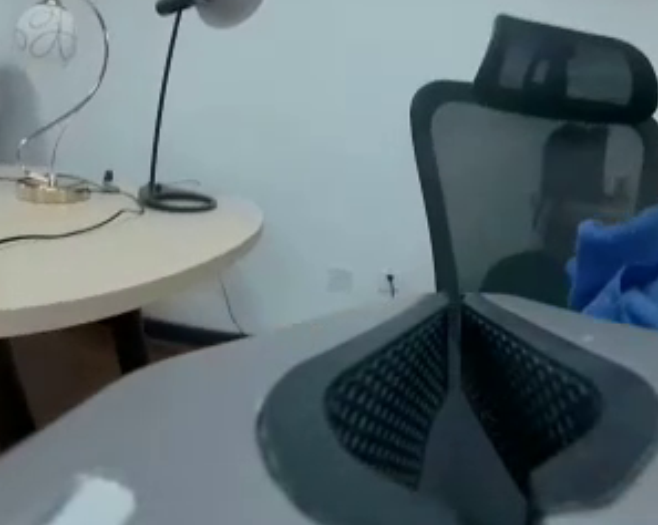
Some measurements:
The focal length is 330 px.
Any idea how far pixel column 574, row 404 is from pixel column 617, row 353 (centimeters)? Just the number. 1.7
I want the one farther from the camera, pixel column 639, row 377 or pixel column 178, row 397. pixel column 178, row 397
What depth does the camera see pixel column 207, row 402 at (centimeters)? Just the number. 7.5
Looking at this photo, what's the depth of pixel column 543, row 382 (centimeters)? Just the number. 7.1
How far does the camera sit from pixel column 617, row 353 (centimeters)? Just the number. 6.3
